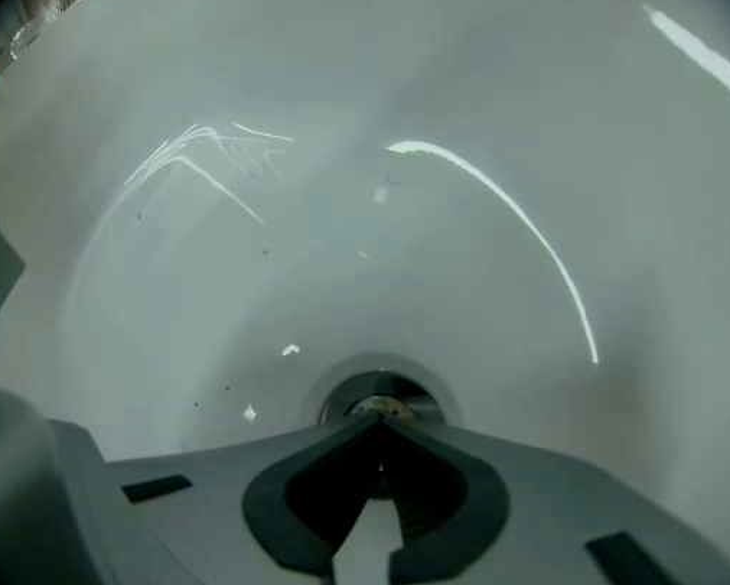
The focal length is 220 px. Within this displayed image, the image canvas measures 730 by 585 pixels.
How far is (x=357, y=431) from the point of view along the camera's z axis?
0.08 metres

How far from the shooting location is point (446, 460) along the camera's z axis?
5.9 cm

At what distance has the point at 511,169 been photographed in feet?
0.38

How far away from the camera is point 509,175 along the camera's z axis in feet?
0.38
